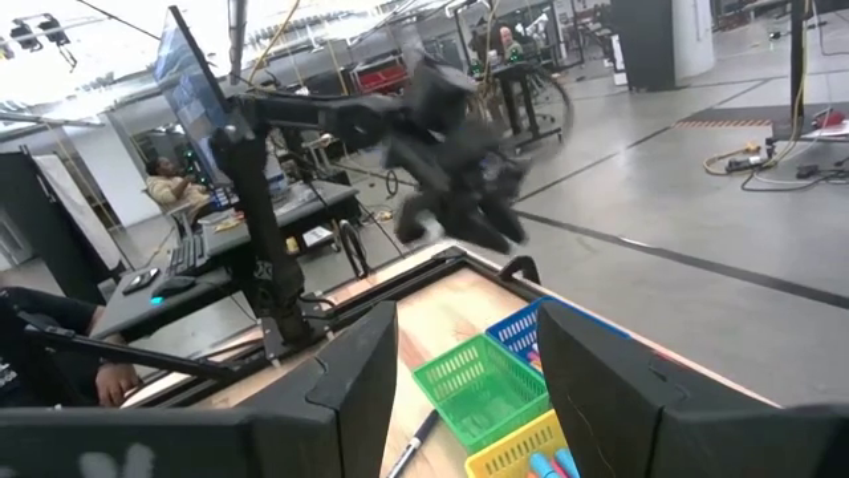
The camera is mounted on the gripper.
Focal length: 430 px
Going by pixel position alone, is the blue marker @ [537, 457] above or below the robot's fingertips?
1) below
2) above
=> 1
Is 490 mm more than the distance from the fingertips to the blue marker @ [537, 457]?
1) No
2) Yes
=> 2
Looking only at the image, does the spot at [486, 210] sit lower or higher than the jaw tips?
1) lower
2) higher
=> 2
